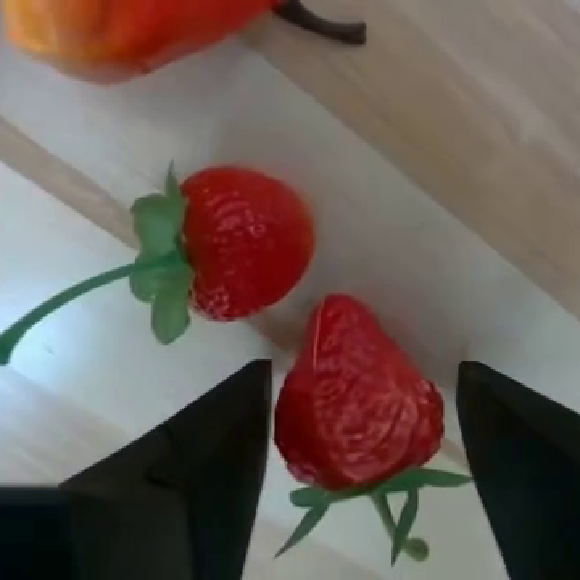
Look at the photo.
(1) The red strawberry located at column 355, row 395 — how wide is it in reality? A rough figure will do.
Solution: About 0.03 meters, judging by the image.
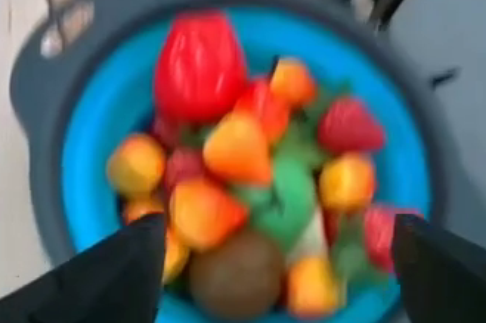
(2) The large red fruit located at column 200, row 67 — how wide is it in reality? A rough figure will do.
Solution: About 0.05 meters, judging by the image.
